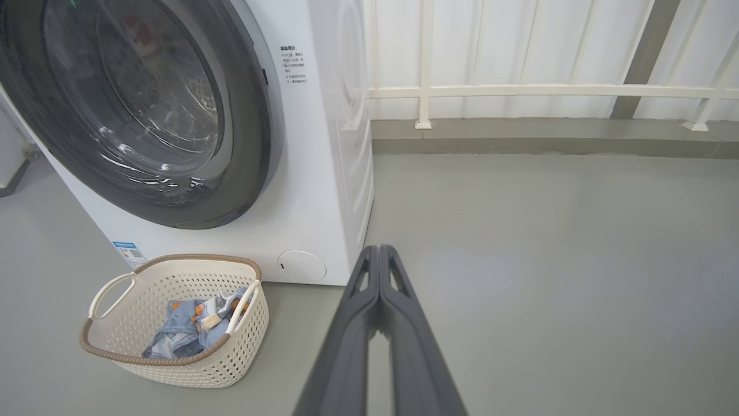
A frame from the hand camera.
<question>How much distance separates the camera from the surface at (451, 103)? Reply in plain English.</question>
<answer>The surface at (451, 103) lies at roughly 1.23 metres from the camera.</answer>
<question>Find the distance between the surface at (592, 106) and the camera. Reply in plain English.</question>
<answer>The camera depth at the surface at (592, 106) is 1.13 metres.</answer>
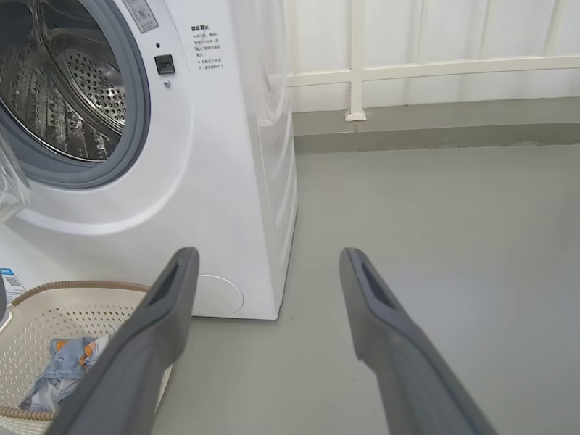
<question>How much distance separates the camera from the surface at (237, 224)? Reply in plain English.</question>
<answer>The surface at (237, 224) lies at roughly 0.50 metres from the camera.</answer>
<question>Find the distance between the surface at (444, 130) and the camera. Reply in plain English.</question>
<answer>The camera depth at the surface at (444, 130) is 1.12 metres.</answer>
